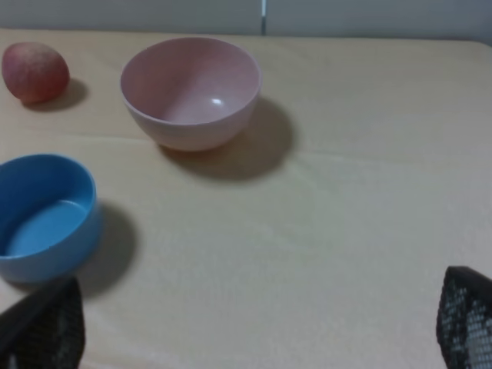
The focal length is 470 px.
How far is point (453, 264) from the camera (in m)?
0.427
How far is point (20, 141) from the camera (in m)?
0.534
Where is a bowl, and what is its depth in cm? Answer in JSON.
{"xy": [190, 92], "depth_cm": 56.5}
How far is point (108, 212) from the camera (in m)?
0.468
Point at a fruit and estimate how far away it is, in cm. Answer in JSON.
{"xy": [34, 71], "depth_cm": 53.3}
